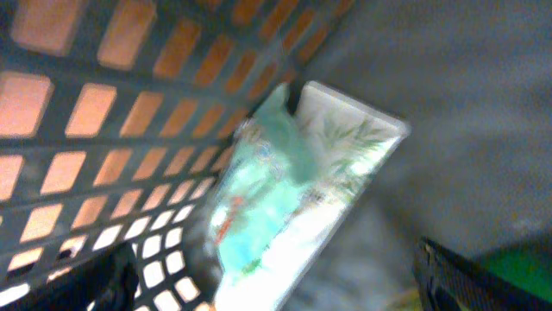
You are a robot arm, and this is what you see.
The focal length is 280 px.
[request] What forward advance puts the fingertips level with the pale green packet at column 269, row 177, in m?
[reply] Looks like 0.08 metres.
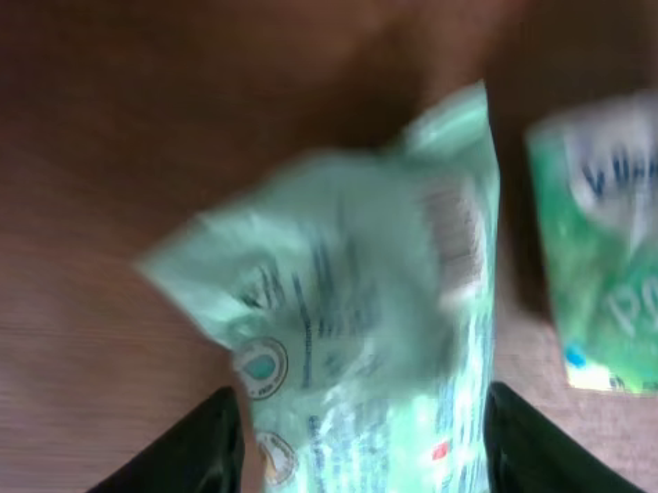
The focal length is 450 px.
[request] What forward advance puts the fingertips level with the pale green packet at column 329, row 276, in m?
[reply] Looks like 0.01 metres.
